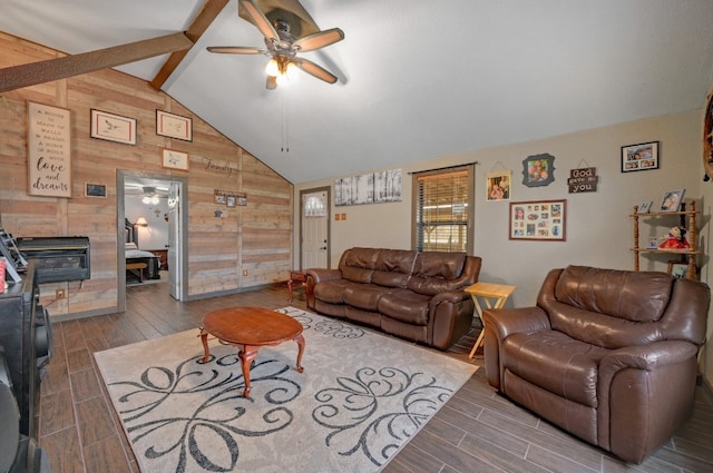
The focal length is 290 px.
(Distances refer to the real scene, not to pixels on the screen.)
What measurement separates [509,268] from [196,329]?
3.99 m

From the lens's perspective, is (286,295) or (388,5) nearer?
(388,5)

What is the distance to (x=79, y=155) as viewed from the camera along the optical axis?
3.99 m

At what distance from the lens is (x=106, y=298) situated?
4188mm

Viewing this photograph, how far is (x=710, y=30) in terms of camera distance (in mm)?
2068

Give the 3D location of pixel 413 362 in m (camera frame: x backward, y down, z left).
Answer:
(-2.79, 1.21, -0.55)

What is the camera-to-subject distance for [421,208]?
4.56 m

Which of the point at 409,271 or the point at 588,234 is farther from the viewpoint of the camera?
the point at 409,271

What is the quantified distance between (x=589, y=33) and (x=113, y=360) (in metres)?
5.01

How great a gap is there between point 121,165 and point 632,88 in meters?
6.23

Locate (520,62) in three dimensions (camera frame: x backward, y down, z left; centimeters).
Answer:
(-267, -159, -151)

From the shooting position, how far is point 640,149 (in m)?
2.88

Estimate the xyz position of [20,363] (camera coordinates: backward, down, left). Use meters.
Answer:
(-1.20, 0.52, 1.38)

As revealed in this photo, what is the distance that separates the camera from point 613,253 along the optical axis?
3033 millimetres

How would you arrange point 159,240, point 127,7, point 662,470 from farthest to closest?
point 159,240, point 127,7, point 662,470

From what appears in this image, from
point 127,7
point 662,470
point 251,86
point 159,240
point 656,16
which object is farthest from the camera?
point 159,240

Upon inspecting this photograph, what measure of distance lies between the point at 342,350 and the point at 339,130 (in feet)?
10.2

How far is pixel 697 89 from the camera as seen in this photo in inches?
97.4

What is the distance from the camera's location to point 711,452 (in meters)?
1.71

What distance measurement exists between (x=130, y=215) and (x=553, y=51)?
1151cm

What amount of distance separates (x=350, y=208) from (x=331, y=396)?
371 centimetres

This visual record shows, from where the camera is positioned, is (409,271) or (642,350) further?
(409,271)

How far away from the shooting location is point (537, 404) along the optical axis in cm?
195
